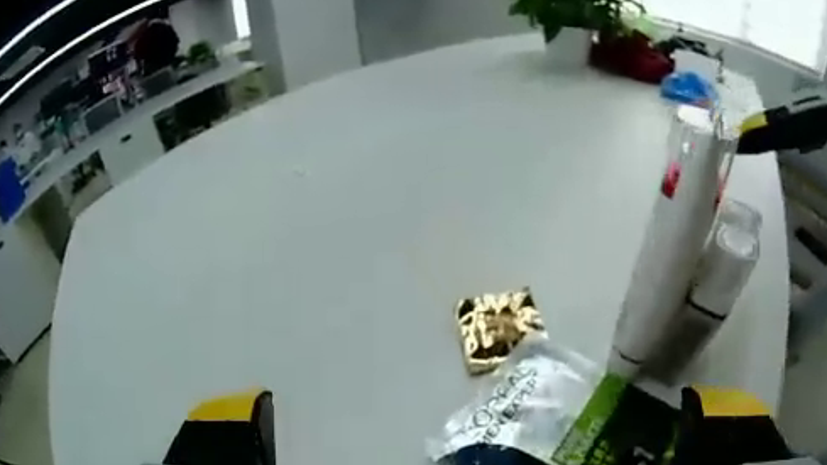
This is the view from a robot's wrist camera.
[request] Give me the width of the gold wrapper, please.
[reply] Around 6.1 cm
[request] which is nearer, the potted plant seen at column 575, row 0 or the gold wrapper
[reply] The gold wrapper
